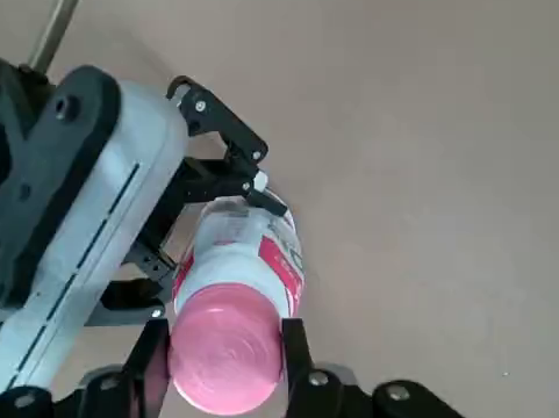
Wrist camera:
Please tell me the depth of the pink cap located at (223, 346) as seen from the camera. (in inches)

5.7 inches.

